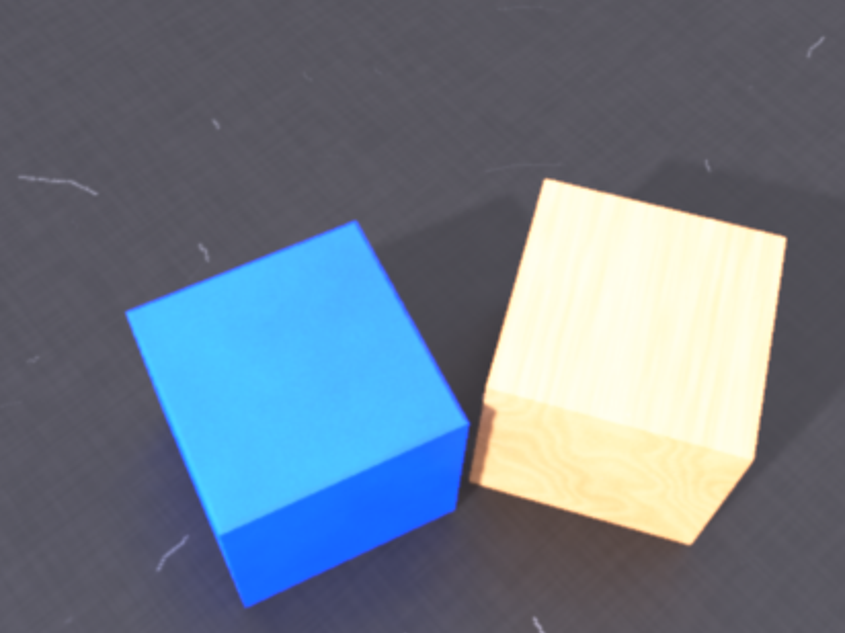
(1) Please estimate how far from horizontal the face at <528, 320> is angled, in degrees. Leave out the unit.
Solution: 0
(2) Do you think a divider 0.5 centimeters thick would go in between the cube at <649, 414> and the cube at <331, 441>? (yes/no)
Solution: yes
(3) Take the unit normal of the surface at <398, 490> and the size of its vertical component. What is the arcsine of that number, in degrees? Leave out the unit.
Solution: 0
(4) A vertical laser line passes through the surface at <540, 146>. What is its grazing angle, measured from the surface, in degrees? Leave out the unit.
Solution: 90
